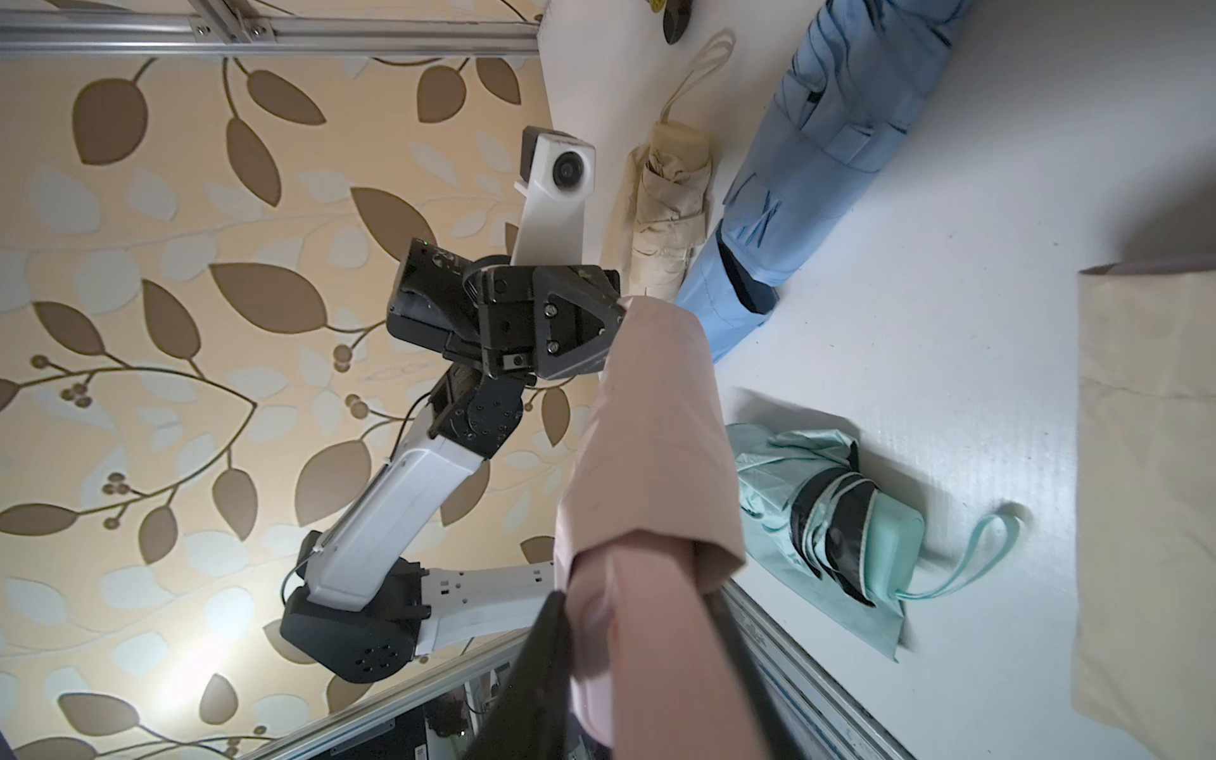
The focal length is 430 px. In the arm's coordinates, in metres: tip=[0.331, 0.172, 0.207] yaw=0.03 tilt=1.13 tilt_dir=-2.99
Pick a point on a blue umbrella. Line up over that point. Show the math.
Blue umbrella: at (871, 56)
Spot straight below the gripper: (1087, 387)
Gap right in the image ≈ -0.111 m
Gap up in the image ≈ 0.102 m
Image right, in the arm's axes = (cos(yaw), sin(yaw)) = (cos(0.03), sin(0.03)) = (1.000, 0.030)
Image up, in the arm's axes = (-sin(yaw), cos(yaw)) = (-0.030, 1.000)
Move = gap right × image right + gap up × image up = -0.111 × (1.000, 0.030) + 0.102 × (-0.030, 1.000) = (-0.114, 0.099) m
Target = tip + move = (0.331, 0.172) + (-0.114, 0.099) = (0.217, 0.271) m
Length of the move = √((-0.114)² + 0.099²) = 0.151 m
Lined up before the move (within 0.02 m)? 0.151 ≥ 0.02, so no
